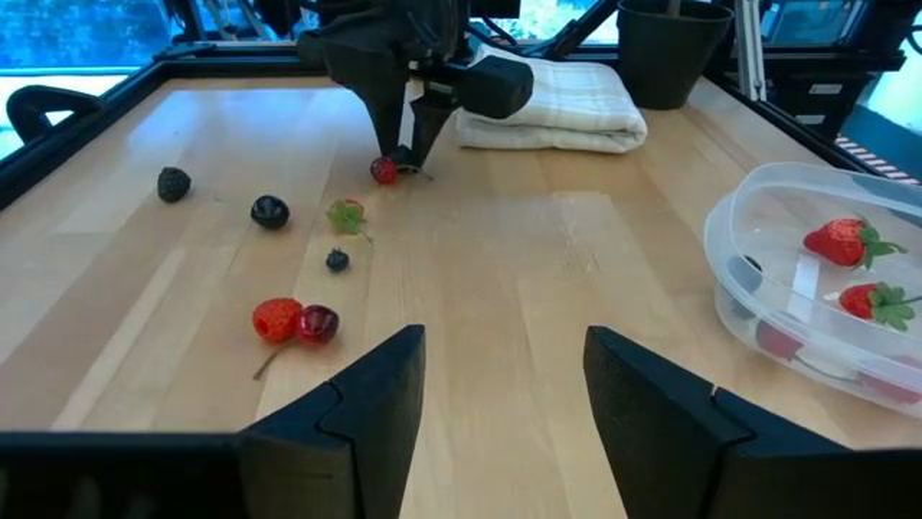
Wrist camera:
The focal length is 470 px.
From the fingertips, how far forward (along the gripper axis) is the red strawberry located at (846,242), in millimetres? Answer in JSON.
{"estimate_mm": 192}

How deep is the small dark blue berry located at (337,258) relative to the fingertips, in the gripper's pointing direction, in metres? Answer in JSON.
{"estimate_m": 0.187}

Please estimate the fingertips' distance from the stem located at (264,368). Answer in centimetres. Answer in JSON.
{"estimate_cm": 17.9}

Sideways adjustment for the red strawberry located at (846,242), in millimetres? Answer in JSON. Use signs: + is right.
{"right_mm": 237}

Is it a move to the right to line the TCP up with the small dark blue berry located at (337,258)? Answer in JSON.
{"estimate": false}

